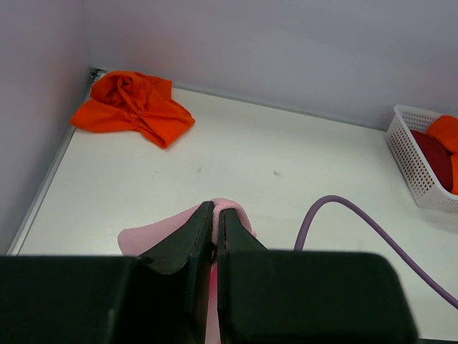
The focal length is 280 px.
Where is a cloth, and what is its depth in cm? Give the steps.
Pixel: (129, 100)
Edge pixels: (91, 96), (194, 120)
Span in pixels = sqrt((194 - 91)^2 + (120 - 96)^2) = 106 px
Physical span: about 24.5 cm
Distance from the camera = focal length * physical span / span in pixels = 280 * 24.5 / 106 = 64.7 cm
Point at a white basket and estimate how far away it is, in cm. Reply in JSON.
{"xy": [430, 195], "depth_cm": 69.3}
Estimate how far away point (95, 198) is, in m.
0.54
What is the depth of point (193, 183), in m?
0.61
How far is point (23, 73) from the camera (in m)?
0.45
